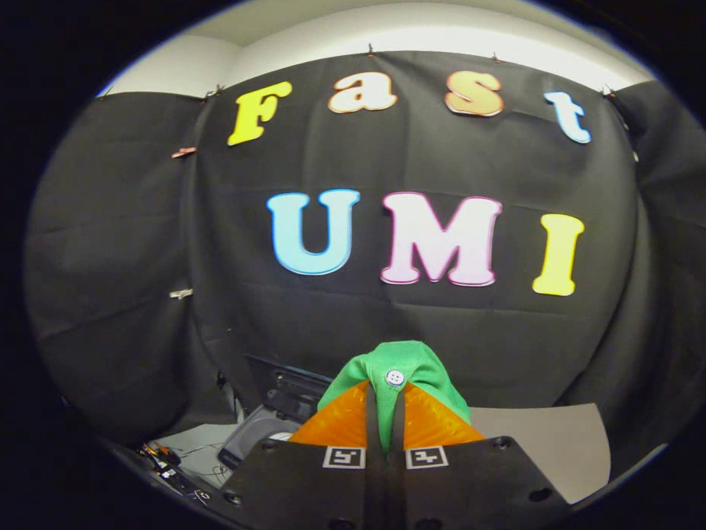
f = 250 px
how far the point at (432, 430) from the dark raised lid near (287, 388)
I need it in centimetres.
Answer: Around 52 centimetres.
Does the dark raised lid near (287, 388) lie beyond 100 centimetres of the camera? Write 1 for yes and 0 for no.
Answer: 0
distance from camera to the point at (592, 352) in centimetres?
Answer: Around 54 centimetres.
